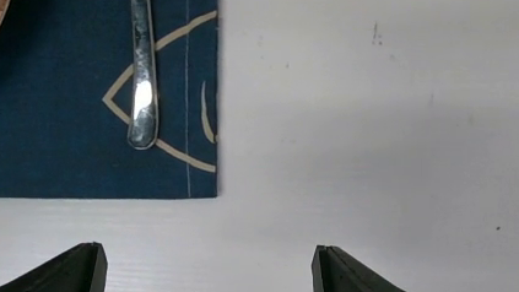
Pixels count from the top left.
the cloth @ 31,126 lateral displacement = Left 5 in.
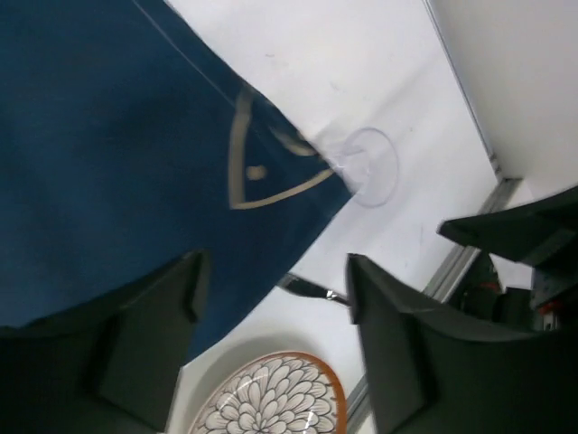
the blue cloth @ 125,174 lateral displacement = Left 6 in.
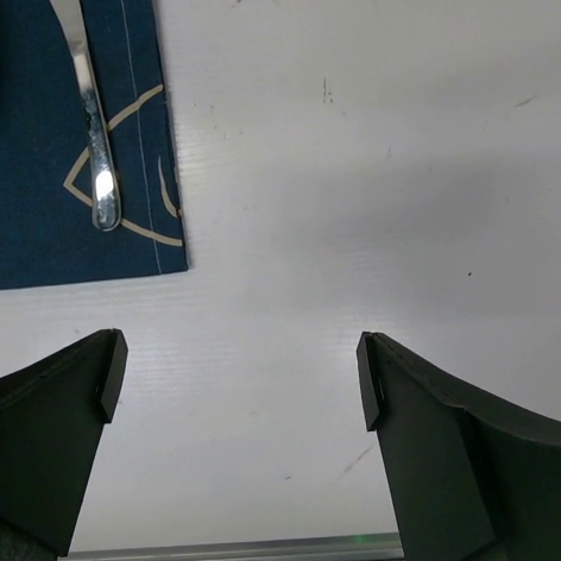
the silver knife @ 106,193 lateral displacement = Left 4 in.
